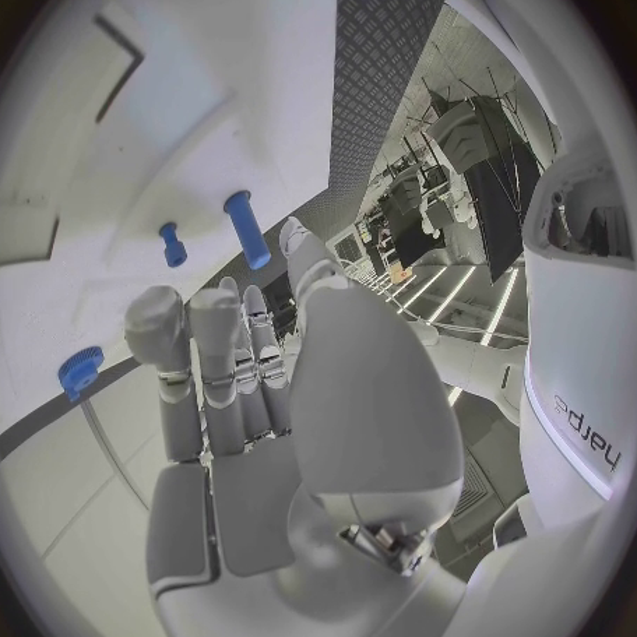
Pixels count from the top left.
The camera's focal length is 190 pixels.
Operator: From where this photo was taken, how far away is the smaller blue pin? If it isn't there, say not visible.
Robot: 8.7 centimetres
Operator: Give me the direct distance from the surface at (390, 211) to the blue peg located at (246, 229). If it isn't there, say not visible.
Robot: 280.3 centimetres
